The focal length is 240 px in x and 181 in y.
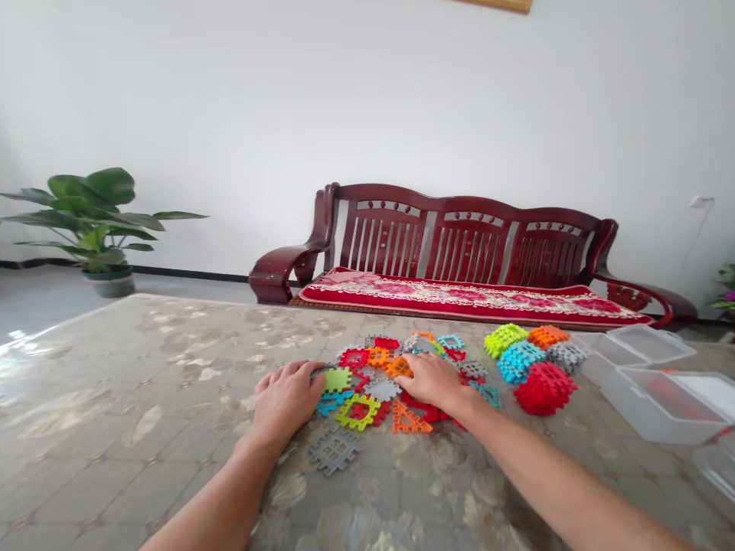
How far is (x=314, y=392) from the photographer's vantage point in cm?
38.6

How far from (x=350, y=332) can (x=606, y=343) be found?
0.630 metres

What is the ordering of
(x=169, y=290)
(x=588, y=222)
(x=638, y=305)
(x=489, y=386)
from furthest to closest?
1. (x=169, y=290)
2. (x=588, y=222)
3. (x=638, y=305)
4. (x=489, y=386)

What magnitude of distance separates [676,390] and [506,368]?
0.371m

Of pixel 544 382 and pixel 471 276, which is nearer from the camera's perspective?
pixel 544 382

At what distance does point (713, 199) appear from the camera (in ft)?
3.332

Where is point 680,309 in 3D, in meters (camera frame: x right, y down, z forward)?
(1.329, 0.200, 0.767)

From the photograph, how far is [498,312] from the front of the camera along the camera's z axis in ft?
3.014

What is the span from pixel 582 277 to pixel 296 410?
67.46 inches

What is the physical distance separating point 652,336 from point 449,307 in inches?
24.08

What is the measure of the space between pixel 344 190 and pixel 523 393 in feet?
4.322

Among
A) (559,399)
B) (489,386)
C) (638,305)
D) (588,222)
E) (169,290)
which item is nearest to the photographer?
(559,399)

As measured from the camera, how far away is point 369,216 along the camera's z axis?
136.7cm

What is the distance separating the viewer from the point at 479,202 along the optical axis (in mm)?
1263

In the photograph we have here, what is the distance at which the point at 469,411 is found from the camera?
0.962 feet

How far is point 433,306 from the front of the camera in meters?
0.959

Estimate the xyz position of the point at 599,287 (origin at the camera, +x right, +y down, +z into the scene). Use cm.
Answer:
(138.8, 10.2, 118.5)

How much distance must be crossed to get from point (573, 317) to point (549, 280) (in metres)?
0.520

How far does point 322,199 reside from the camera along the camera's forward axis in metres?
1.334

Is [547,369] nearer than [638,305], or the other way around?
[547,369]

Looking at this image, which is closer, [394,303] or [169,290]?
[394,303]

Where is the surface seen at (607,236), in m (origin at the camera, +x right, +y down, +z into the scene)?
(1.407, -0.308, 1.143)

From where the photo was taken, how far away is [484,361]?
489 millimetres
